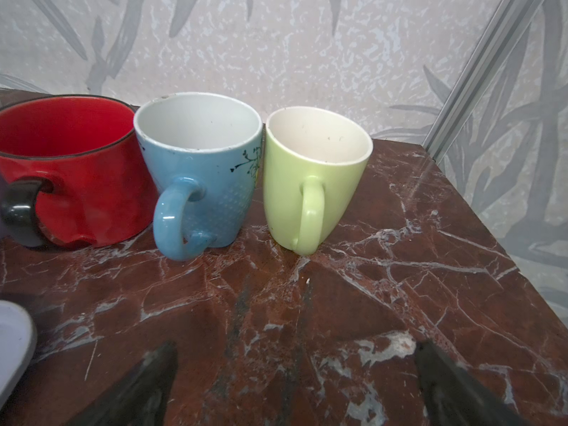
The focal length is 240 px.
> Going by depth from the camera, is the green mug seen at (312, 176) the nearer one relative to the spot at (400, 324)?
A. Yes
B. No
A
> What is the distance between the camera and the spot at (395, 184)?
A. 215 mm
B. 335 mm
B
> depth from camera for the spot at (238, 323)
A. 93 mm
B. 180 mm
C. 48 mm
B
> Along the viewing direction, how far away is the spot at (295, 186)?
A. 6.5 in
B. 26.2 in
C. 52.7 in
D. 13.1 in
A
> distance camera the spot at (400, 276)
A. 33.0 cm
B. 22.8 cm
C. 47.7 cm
B
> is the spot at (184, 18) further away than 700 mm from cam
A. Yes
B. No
B
